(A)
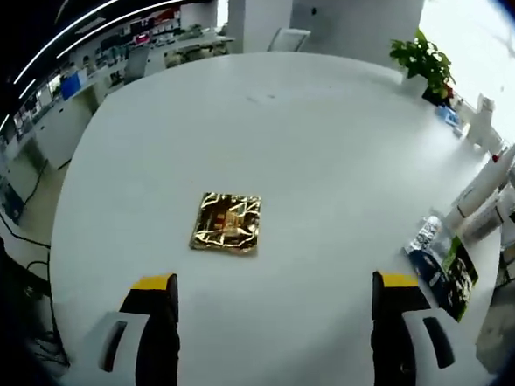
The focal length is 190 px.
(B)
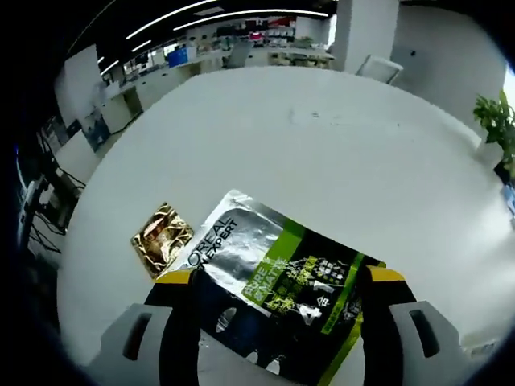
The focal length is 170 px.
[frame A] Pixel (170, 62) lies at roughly 282.3 cm from the camera.
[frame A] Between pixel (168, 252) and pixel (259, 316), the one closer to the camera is pixel (259, 316).
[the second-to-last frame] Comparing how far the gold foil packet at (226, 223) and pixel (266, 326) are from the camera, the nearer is pixel (266, 326).
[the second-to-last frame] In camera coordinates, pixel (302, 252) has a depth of 15.7 cm.
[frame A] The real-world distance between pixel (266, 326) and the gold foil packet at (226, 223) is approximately 10.0 cm.
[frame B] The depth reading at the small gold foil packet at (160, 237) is 13.9 cm.
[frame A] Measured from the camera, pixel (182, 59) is 287.5 cm away.
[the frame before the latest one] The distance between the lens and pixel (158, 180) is 20.9 cm.
